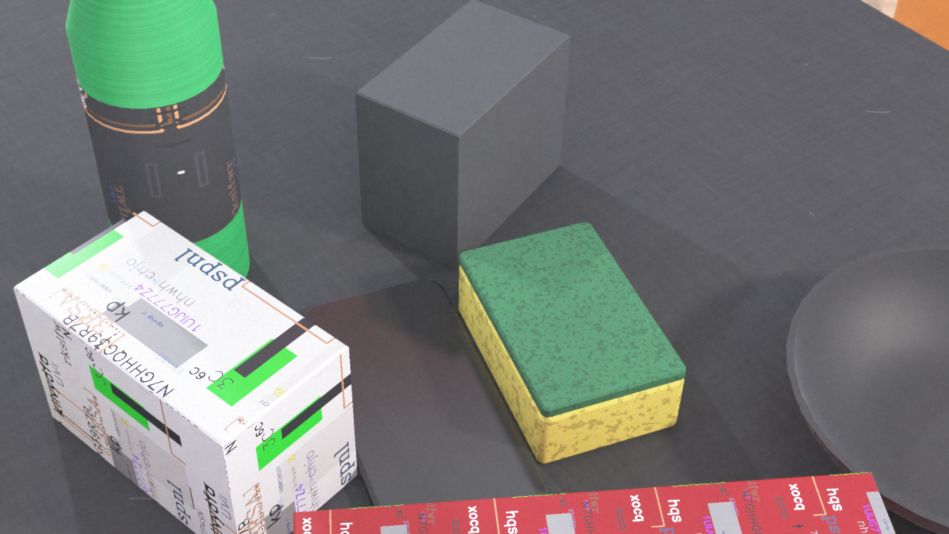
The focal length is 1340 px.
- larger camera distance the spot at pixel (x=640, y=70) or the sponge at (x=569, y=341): the spot at pixel (x=640, y=70)
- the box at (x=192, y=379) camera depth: 48.2 centimeters
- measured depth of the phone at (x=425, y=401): 56.7 centimeters
